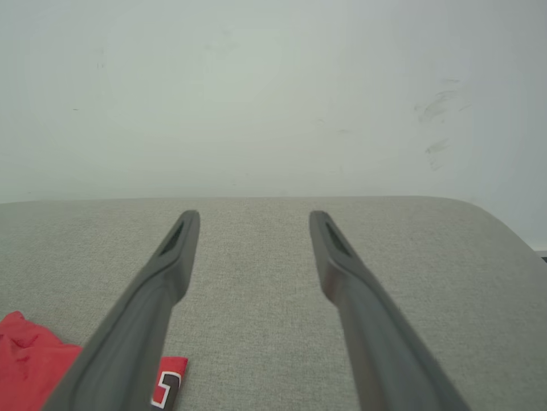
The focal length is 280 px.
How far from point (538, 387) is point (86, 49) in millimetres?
884

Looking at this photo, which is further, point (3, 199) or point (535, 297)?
point (3, 199)

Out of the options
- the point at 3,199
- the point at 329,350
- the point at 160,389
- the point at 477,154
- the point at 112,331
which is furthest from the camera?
the point at 3,199

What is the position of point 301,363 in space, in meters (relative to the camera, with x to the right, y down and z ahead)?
(0.024, 0.139, 0.247)

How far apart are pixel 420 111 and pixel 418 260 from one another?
394mm

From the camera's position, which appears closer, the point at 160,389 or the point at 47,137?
the point at 160,389

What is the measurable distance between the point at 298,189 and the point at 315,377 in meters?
0.520

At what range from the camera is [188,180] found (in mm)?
726

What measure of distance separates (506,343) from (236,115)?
0.588 m

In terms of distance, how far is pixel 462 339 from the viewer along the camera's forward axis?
0.267 metres

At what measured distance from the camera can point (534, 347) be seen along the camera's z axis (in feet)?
0.851

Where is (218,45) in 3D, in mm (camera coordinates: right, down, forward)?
(-115, -335, 574)

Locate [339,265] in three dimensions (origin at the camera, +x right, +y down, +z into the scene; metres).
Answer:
(0.019, 0.017, 0.081)

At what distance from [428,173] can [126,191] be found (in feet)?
2.554

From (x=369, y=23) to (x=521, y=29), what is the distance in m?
0.282

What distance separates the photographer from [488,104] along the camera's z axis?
1.955ft

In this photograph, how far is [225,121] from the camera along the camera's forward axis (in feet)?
2.128

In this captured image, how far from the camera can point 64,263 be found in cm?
36.6

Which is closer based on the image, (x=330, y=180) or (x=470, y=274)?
(x=470, y=274)

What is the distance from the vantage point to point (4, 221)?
0.494 meters

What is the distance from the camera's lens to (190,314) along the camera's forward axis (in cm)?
29.0

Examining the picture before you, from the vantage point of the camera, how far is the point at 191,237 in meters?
0.093

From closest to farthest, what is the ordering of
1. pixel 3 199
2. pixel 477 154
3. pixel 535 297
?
pixel 535 297
pixel 477 154
pixel 3 199
